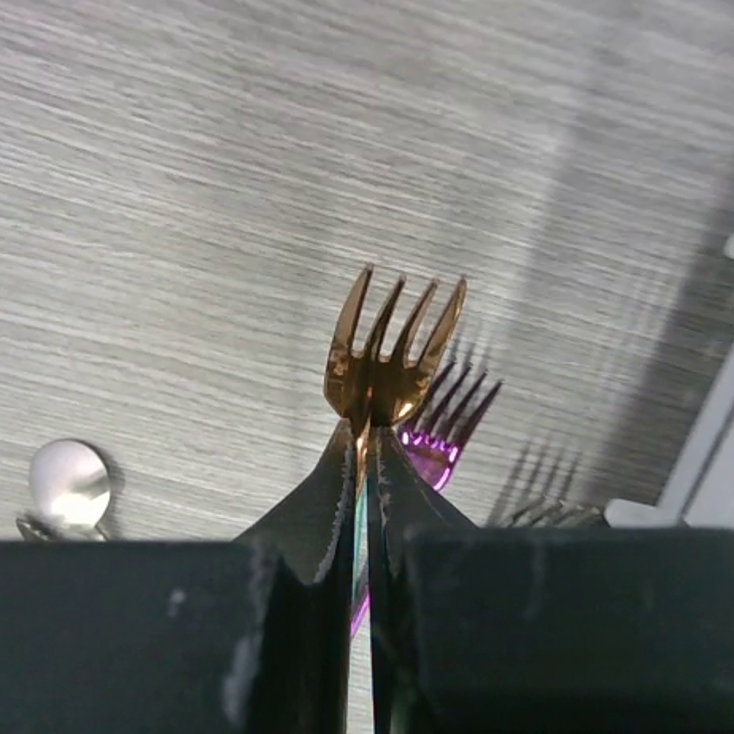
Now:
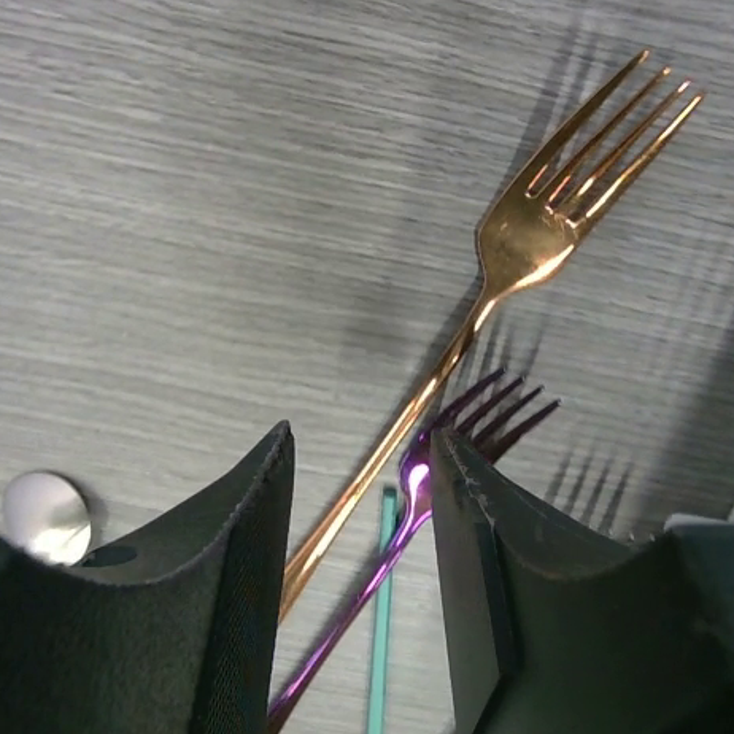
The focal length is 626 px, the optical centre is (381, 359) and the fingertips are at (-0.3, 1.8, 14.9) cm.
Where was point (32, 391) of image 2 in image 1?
[73, 365]
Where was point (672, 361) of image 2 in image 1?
[614, 365]
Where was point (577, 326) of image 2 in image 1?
[539, 332]
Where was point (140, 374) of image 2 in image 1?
[171, 354]
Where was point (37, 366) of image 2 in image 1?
[81, 343]
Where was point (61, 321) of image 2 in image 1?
[107, 305]
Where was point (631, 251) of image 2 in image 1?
[583, 273]
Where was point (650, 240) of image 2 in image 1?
[598, 265]
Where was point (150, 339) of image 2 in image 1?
[184, 324]
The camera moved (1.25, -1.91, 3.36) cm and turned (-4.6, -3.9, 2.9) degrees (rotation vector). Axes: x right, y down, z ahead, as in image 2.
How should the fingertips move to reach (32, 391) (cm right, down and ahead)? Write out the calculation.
In image 1: (73, 365)
Lens distortion: small
With the camera's turn undone = (73, 365) rotated by (4.6, 3.9, -2.9) degrees = (123, 329)
Parallax in x = 123 − 32 = 91 px
Pixels from centre = 123 − 381 = -258 px
Depth = (focal length × move right − pixels from centre × move ahead) ÷ parallax = (626 × 1.25 − (-258) × 3.36) ÷ 91 = (782.5 − (-866.88)) ÷ 91 = 1649.38 ÷ 91 = 18.1 cm
Right of the camera = (x − centre x) × depth ÷ focal length = (32 − 381) × 18.1 ÷ 626 = -10.1 cm
Down from the camera = (y − centre y) × depth ÷ focal length = (391 − 359) × 18.1 ÷ 626 = 0.9 cm
From the fingertips = (right, down, depth) − fingertips = (-10.1, 0.9, 18.1) − (-0.3, 1.8, 14.9) = (-9.8, -0.9, 3.2) cm
Between the fingers? no
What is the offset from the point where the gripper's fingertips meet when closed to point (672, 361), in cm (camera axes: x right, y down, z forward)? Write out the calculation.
In image 1: (614, 365)
Lens distortion: small
With the camera's turn undone = (614, 365) rotated by (4.6, 3.9, -2.9) degrees = (663, 301)
Parallax in y = 301 − 361 = -60 px
Pixels from centre = 301 − 359 = -58 px
Depth = (focal length × move down − pixels from centre × move ahead) ÷ parallax = (626 × (-1.91) − (-58) × 3.36) ÷ (-60) = (-1195.66 − (-194.88)) ÷ (-60) = -1000.78 ÷ (-60) = 16.7 cm
Right of the camera = (x − centre x) × depth ÷ focal length = (672 − 381) × 16.7 ÷ 626 = 7.8 cm
Down from the camera = (y − centre y) × depth ÷ focal length = (361 − 359) × 16.7 ÷ 626 = 0.1 cm
From the fingertips = (right, down, depth) − fingertips = (7.8, 0.1, 16.7) − (-0.3, 1.8, 14.9) = (8.1, -1.7, 1.8) cm
Between the fingers? no
